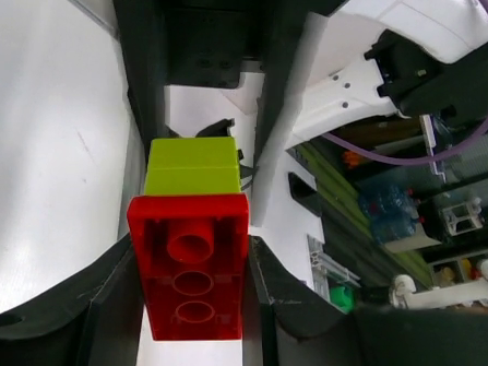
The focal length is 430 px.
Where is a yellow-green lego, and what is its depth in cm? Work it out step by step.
Pixel: (187, 165)
Opposite edges: (148, 167), (239, 165)
Size in the image = √((239 - 148)² + (167 - 165)²) = 91 px
Actual size ≈ 2.9 cm
Depth = focal length × actual size / size in the image = 430 × 2.9 / 91 = 13.7 cm
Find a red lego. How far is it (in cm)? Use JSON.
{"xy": [189, 238], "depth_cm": 12.3}
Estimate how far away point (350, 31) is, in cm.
77.1
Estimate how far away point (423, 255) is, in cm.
558.8
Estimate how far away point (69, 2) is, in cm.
63.8
